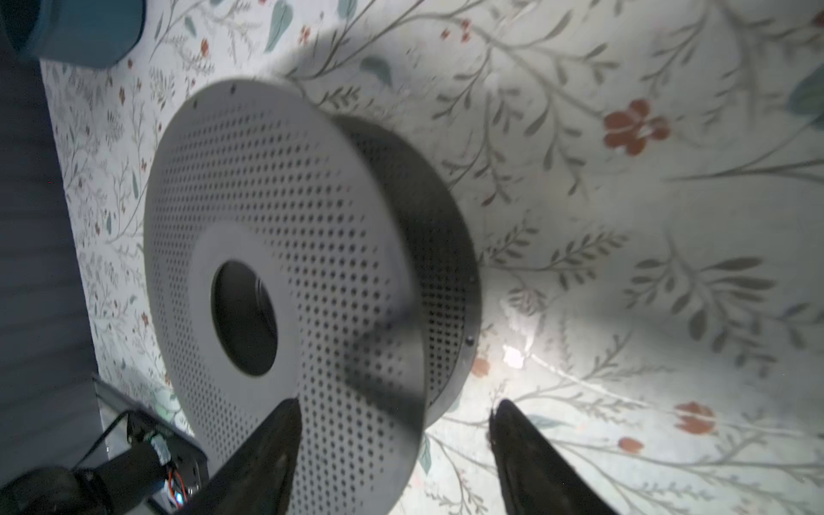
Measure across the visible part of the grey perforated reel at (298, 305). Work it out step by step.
True size ≈ 19.4 cm
Endpoints: (144, 244), (468, 372)
Apparent size = √((468 − 144)² + (372 − 244)²) = 348 px
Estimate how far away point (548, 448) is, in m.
0.069
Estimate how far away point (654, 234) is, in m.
0.107
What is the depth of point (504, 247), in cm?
13.5
